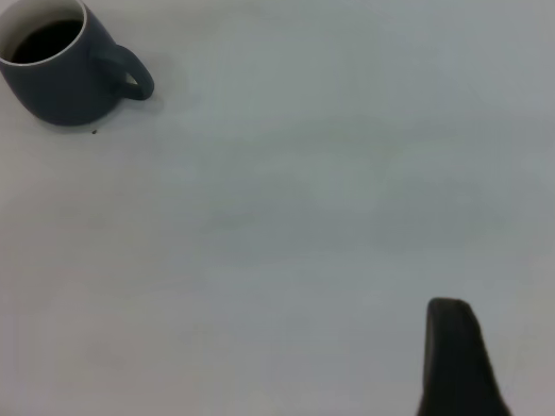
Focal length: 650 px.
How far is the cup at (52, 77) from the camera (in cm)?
52.8
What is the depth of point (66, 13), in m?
0.530
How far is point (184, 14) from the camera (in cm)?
61.6
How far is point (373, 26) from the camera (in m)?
0.601
